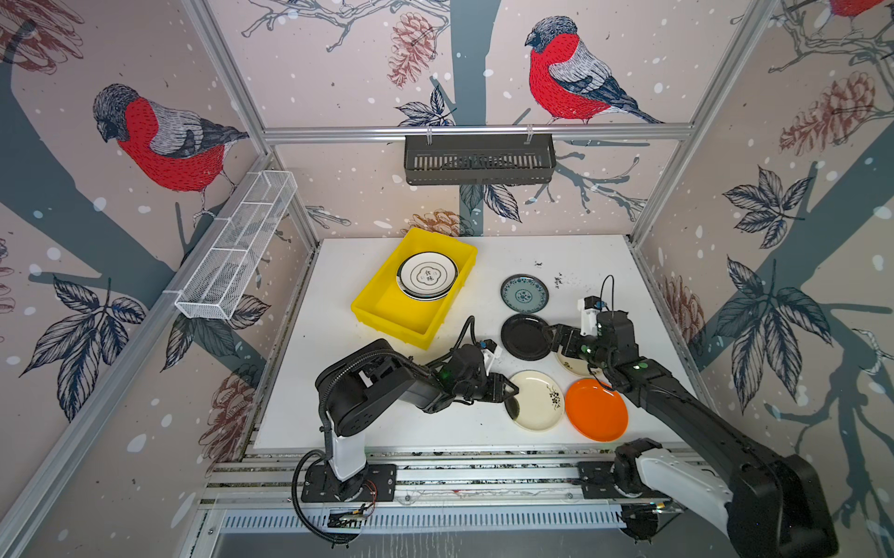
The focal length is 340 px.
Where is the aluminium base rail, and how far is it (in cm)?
(249, 492), 74.0 cm
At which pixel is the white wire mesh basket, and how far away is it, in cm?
(261, 202), 91.1 cm
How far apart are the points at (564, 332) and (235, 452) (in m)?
0.856
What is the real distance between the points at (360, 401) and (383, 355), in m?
0.093
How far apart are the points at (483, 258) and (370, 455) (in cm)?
68.4
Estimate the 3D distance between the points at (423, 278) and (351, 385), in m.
0.614
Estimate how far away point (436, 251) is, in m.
1.173
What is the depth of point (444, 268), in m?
1.114
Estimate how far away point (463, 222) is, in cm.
125.0
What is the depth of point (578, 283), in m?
1.124
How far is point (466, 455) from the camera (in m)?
0.804
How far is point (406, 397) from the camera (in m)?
0.522
